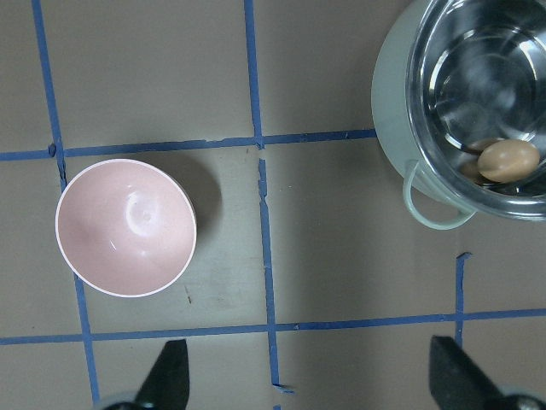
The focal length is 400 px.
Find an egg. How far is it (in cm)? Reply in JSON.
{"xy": [507, 161], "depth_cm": 35.6}
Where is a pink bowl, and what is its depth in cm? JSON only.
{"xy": [125, 226], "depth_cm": 47.4}
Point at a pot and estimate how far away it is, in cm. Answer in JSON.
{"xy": [459, 74], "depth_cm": 41.1}
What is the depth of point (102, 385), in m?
0.53
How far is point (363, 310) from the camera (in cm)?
50.3
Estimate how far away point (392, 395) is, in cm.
52.4
